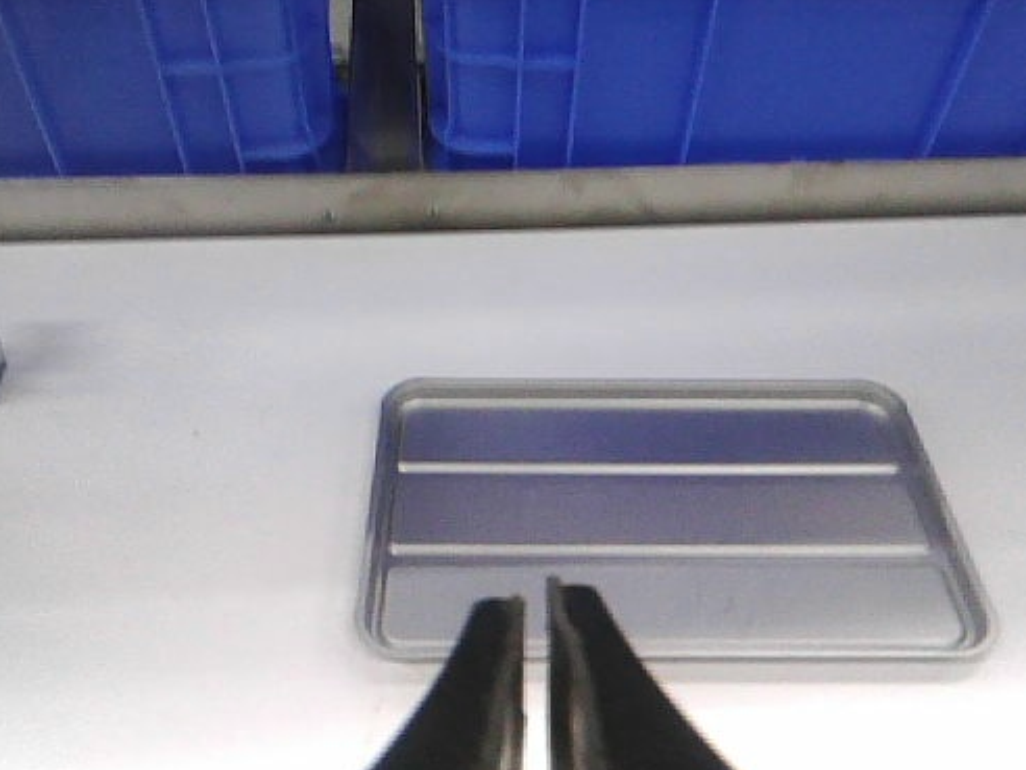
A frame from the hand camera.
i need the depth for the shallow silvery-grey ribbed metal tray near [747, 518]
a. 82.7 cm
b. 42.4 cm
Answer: b
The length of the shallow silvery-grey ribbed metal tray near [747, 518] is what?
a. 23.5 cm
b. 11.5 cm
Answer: a
